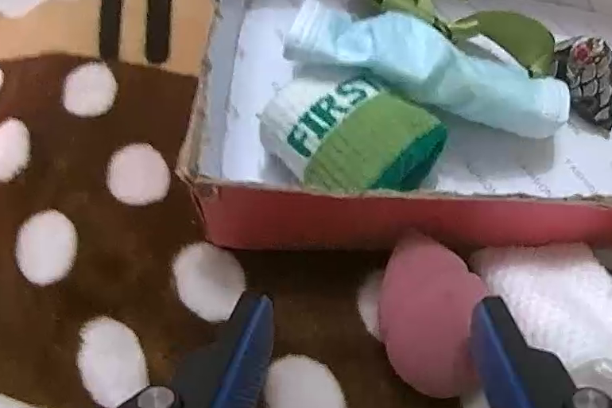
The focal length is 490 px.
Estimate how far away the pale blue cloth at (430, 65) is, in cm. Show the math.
True size ≈ 2.7 cm
Endpoints: (418, 103), (441, 34)
Size in the image = √((441 - 418)² + (103 - 34)²) = 73 px
Depth = focal length × true size / size in the image = 490 × 2.7 / 73 = 18.1 cm
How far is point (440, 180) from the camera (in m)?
0.196
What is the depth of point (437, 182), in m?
0.196
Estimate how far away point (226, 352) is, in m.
0.091
